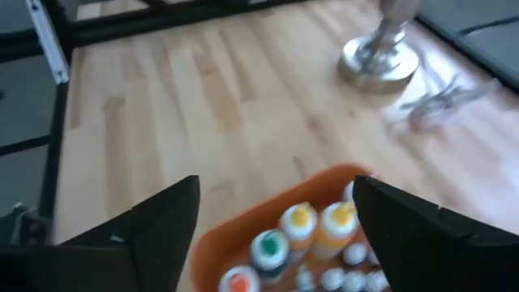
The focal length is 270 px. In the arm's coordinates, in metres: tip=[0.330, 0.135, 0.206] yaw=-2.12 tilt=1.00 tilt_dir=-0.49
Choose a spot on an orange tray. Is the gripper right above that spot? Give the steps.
Orange tray: at (222, 251)
Going straight down, the gripper lands at: (285, 264)
Gap right in the picture ≈ -0.065 m
Gap up in the picture ≈ 0.024 m
Picture right, in the arm's axes = (cos(yaw), sin(yaw)) = (cos(-2.12), sin(-2.12)) = (-0.522, -0.853)
Picture up, in the arm's axes = (-sin(yaw), cos(yaw)) = (0.853, -0.522)
Move = gap right × picture right + gap up × picture up = -0.065 × (-0.522, -0.853) + 0.024 × (0.853, -0.522) = (0.054, 0.043) m
Goal = tip + move = (0.330, 0.135) + (0.054, 0.043) = (0.384, 0.178) m
Distance to move = √(0.054² + 0.043²) = 0.069 m
Lined up (within 0.02 m)? 0.069 ≥ 0.02, so no
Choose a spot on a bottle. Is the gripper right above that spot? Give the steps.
Bottle: at (337, 218)
Going straight down, the gripper lands at: (285, 264)
Gap right in the picture ≈ 0.046 m
Gap up in the picture ≈ 0.033 m
Picture right, in the arm's axes = (cos(yaw), sin(yaw)) = (cos(-2.12), sin(-2.12)) = (-0.522, -0.853)
Picture up, in the arm's axes = (-sin(yaw), cos(yaw)) = (0.853, -0.522)
Move = gap right × picture right + gap up × picture up = 0.046 × (-0.522, -0.853) + 0.033 × (0.853, -0.522) = (0.004, -0.056) m
Goal = tip + move = (0.330, 0.135) + (0.004, -0.056) = (0.334, 0.079) m
Distance to move = √(0.004² + (-0.056)²) = 0.056 m
Lined up (within 0.02 m)? 0.056 ≥ 0.02, so no
